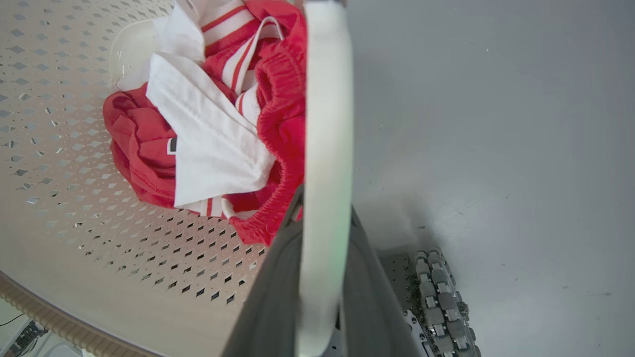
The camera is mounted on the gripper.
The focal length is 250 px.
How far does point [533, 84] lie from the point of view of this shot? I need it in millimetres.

366 millimetres, roughly.

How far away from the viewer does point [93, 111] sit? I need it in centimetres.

Estimated at 25.8 centimetres.

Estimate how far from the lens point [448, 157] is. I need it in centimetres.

About 45.1 centimetres.

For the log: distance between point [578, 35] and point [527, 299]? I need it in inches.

Roughly 20.3 inches.

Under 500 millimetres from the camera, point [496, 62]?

Yes

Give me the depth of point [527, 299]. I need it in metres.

Maybe 0.515 metres.

